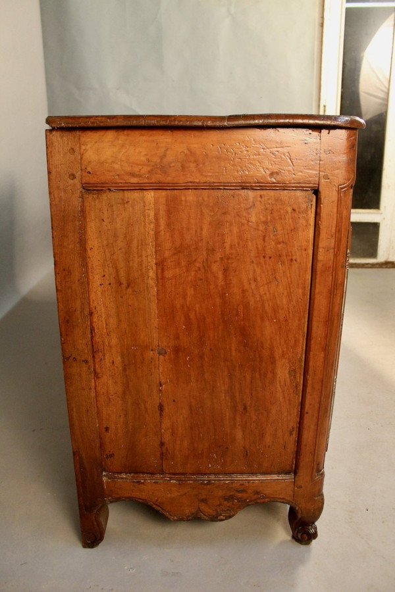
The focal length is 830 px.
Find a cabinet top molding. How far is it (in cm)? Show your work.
Pixel: (206, 121)
Endpoints: (48, 121), (364, 123)
Apparent span = sqrt((364 - 48)^2 + (123 - 121)^2) = 316 px
Actual span ≈ 66.9 cm
Depth = focal length * actual span / apparent span = 830 * 66.9 / 316 = 175.7 cm
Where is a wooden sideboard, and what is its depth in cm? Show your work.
Pixel: (201, 309)
Endpoints: (198, 516), (205, 118)
Apparent span = sqrt((205 - 198)^2 + (516 - 118)^2) = 398 px
Actual span ≈ 90.8 cm
Depth = focal length * actual span / apparent span = 830 * 90.8 / 398 = 189.4 cm
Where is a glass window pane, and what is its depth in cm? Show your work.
Pixel: (365, 240)
Endpoints: (363, 257), (367, 222)
Apparent span = sqrt((367 - 363)^2 + (257 - 222)^2) = 35 px
Actual span ≈ 20.8 cm
Depth = focal length * actual span / apparent span = 830 * 20.8 / 35 = 493.3 cm
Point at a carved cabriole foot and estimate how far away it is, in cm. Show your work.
Pixel: (94, 526)
Endpoints: (86, 547), (104, 503)
Apparent span = sqrt((104 - 86)^2 + (547 - 503)^2) = 48 px
Actual span ≈ 11.8 cm
Depth = focal length * actual span / apparent span = 830 * 11.8 / 48 = 204.0 cm
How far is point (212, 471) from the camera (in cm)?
203.9
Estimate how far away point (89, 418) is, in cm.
198.3
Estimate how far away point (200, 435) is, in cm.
200.7
